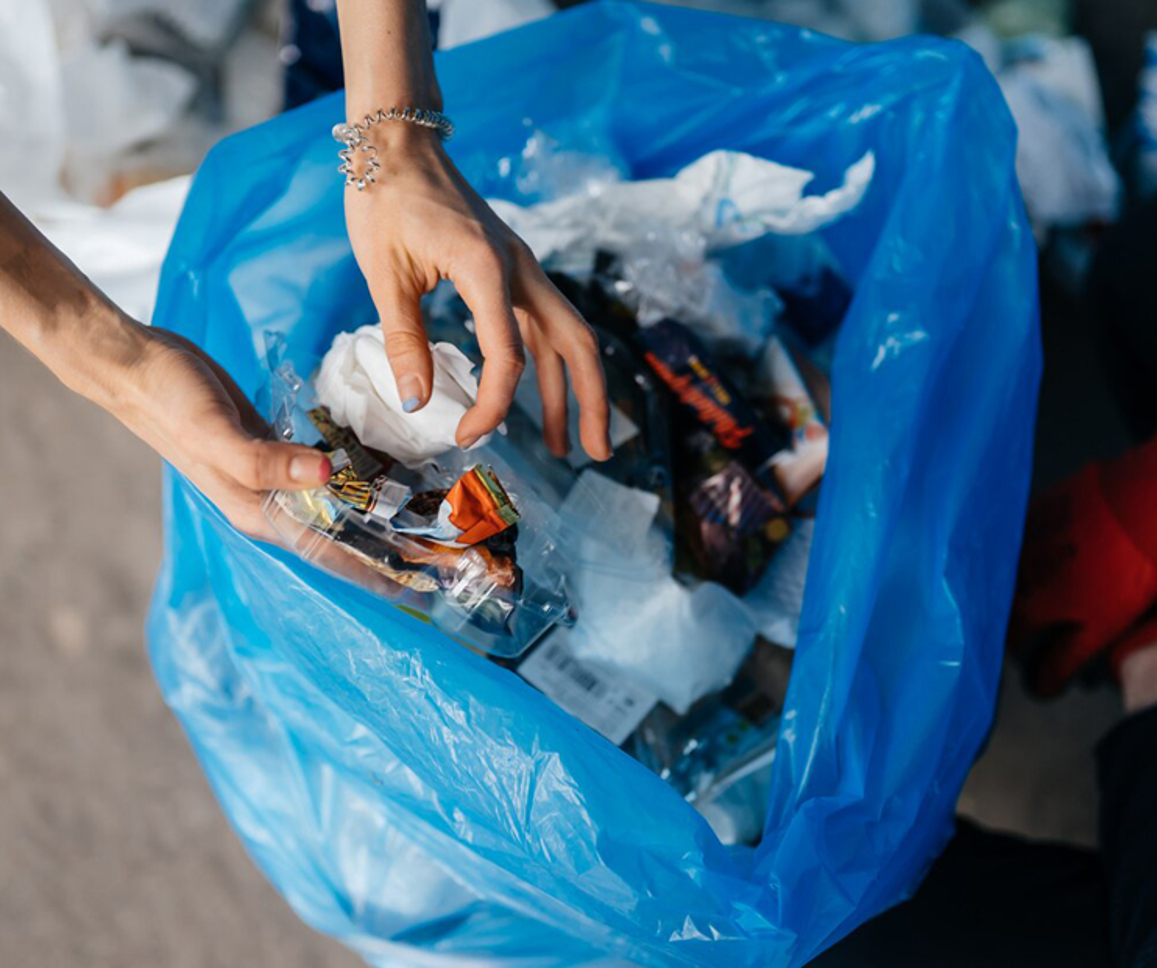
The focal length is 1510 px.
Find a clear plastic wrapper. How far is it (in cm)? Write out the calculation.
Pixel: (417, 533)
Opposite edges: (273, 421), (557, 624)
Size in pixels = sqrt((557 - 273)**2 + (624 - 421)**2) = 349 px
True size ~ 15.4 cm
Depth = focal length * true size / size in pixels = 1510 * 15.4 / 349 = 66.6 cm
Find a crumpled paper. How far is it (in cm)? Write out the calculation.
Pixel: (686, 204)
Opposite edges: (502, 220), (870, 183)
Size in pixels = sqrt((870 - 502)**2 + (220 - 183)**2) = 370 px
True size ~ 20.6 cm
Depth = focal length * true size / size in pixels = 1510 * 20.6 / 370 = 84.1 cm
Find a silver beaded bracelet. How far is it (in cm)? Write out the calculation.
Pixel: (367, 148)
Opposite edges: (337, 167), (440, 111)
Size in pixels = sqrt((440 - 337)**2 + (167 - 111)**2) = 117 px
True size ~ 5.5 cm
Depth = focal length * true size / size in pixels = 1510 * 5.5 / 117 = 71.0 cm
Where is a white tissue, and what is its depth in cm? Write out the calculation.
Pixel: (646, 599)
Opposite edges: (571, 490), (708, 692)
Size in pixels = sqrt((708 - 571)**2 + (692 - 490)**2) = 244 px
True size ~ 12.8 cm
Depth = focal length * true size / size in pixels = 1510 * 12.8 / 244 = 79.2 cm
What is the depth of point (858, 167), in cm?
83.7
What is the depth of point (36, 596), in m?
1.11
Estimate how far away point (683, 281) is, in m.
0.84
